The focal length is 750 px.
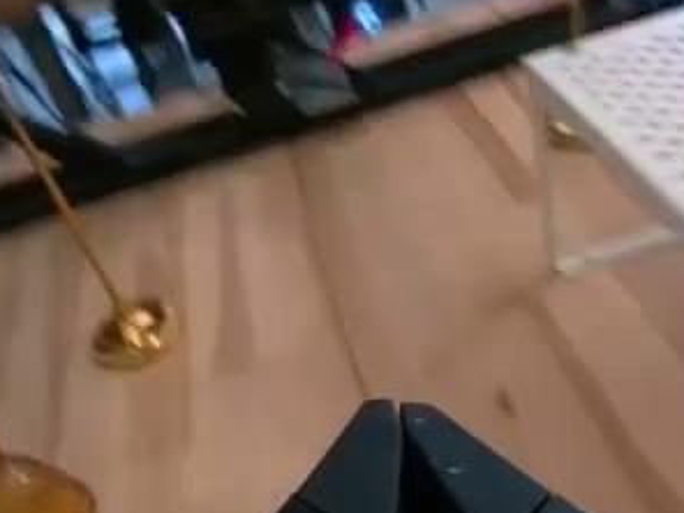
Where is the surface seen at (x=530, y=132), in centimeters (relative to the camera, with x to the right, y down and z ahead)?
(15.0, -9.7, 60.4)

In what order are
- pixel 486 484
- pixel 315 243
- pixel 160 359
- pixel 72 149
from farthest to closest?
1. pixel 72 149
2. pixel 315 243
3. pixel 160 359
4. pixel 486 484

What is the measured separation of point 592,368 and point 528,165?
0.214 m

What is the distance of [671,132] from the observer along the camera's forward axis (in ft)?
1.007

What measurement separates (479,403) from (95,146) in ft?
1.440

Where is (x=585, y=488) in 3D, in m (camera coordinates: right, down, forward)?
(0.114, 0.108, 0.342)

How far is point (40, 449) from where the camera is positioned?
0.453 meters

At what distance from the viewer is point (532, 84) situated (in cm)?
39.1

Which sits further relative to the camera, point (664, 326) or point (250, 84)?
point (250, 84)

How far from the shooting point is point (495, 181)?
563 millimetres

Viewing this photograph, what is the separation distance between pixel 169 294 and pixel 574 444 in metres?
0.313

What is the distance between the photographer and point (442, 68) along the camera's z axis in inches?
27.58

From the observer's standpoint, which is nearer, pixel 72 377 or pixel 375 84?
pixel 72 377

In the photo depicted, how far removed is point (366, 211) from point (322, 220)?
0.114 ft

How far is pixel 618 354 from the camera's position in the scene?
1.315 feet

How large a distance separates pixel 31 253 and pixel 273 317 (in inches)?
11.02

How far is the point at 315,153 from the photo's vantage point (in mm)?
669

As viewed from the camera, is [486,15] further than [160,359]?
Yes

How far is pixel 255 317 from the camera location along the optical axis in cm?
50.6

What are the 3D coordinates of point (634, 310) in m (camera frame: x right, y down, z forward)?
(0.165, 0.031, 0.423)

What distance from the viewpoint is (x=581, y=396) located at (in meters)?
0.384

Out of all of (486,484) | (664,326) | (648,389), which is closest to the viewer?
(486,484)

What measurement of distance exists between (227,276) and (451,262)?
165 mm
